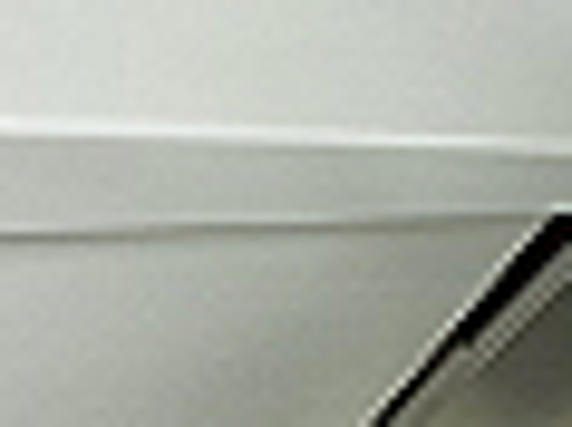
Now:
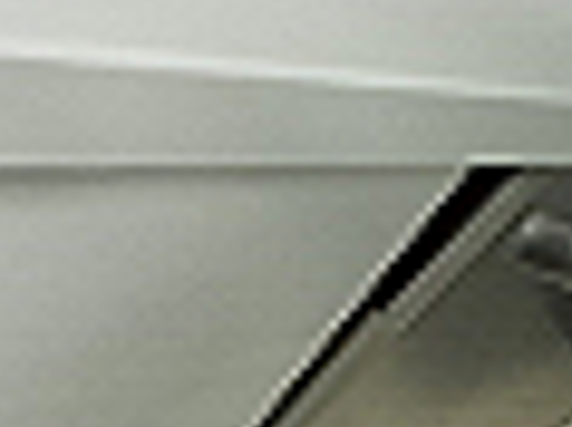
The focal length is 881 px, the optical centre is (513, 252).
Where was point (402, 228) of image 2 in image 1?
[486, 270]
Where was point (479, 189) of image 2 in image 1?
[558, 235]
